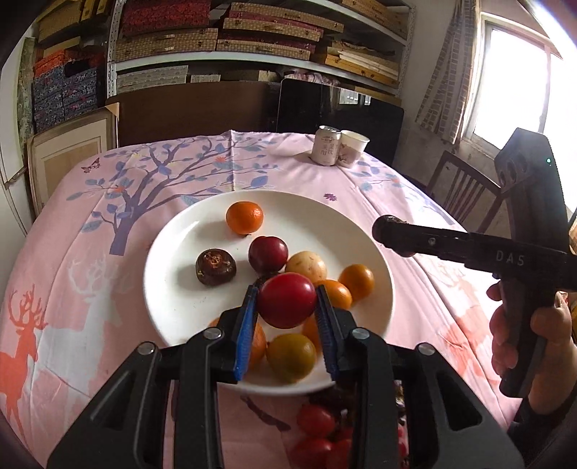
the surface at column 280, row 318 distance from lens: 10.6 centimetres
the surface at column 224, row 117 / the surface at column 123, row 139 distance: 56.3 centimetres
distance camera to the surface at column 269, row 375: 14.7 centimetres
the surface at column 222, row 80 range from camera: 98.4 centimetres
viewer distance to the surface at column 123, row 139: 83.8 centimetres
depth reading for the surface at column 224, row 117: 102.9 centimetres
